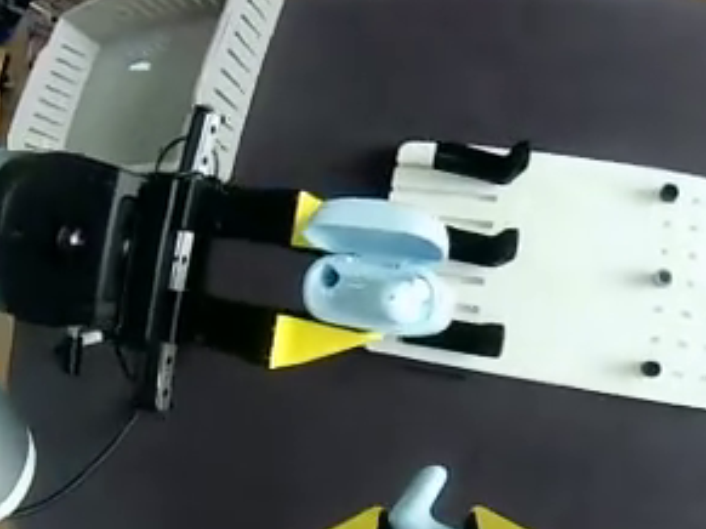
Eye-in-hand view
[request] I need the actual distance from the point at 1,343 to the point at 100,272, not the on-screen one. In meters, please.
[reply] 1.468 m
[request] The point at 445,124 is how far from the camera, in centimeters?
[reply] 38.4 cm
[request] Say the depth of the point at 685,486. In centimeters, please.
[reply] 26.2 cm
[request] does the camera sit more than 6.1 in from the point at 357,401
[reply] yes
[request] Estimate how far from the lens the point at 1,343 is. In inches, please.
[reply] 50.5 in
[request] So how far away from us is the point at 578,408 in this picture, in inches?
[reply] 11.9 in
